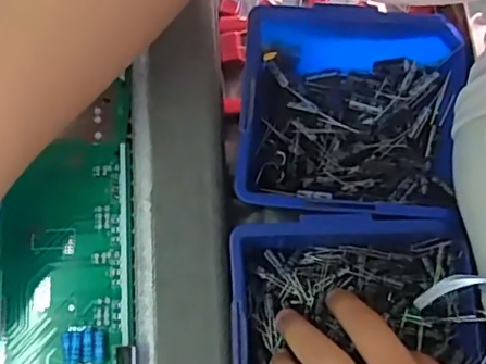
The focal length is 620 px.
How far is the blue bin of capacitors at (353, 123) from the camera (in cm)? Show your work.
Edges: (242, 87), (463, 87)
Real span ~ 12.9 cm
Span in pixels = 463 - 242 = 221 px
Distance = focal length * real span / span in pixels = 620 * 12.9 / 221 = 36.2 cm
